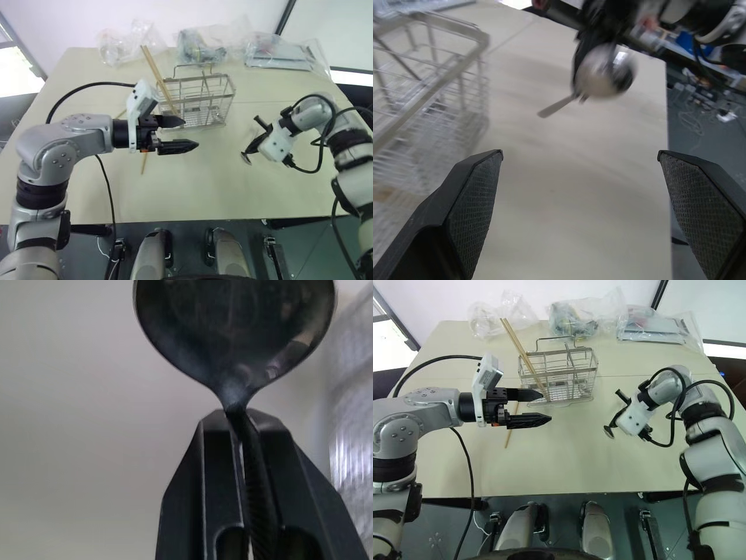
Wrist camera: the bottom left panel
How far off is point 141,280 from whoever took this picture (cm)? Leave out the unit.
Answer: 8.5
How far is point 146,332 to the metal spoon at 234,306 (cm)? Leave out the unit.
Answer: 2.5
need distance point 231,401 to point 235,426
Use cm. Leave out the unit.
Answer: 0.7
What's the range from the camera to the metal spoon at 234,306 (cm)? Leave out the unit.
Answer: 8.9
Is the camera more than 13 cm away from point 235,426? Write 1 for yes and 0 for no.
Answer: 0
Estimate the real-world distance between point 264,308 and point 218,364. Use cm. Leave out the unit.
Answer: 1.9
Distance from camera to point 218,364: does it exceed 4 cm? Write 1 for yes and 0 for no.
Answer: 1
